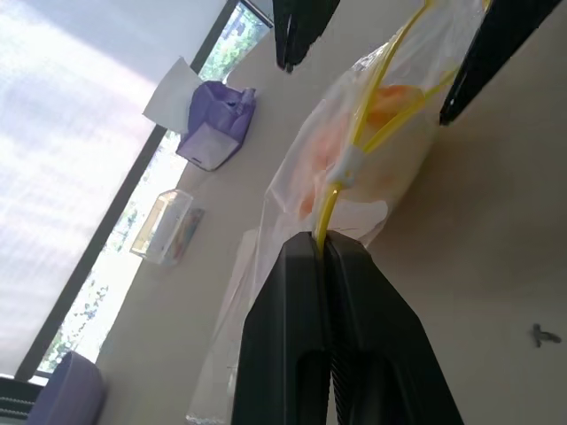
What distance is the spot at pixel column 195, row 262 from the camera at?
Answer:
~16.8 in.
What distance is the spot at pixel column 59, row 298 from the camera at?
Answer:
~29.5 in.
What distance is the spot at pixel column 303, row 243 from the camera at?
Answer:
~3.4 in.
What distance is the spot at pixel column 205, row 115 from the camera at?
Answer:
~18.6 in.
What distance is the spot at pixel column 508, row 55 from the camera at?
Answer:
~3.7 in.
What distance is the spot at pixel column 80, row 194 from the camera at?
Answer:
~30.8 in.
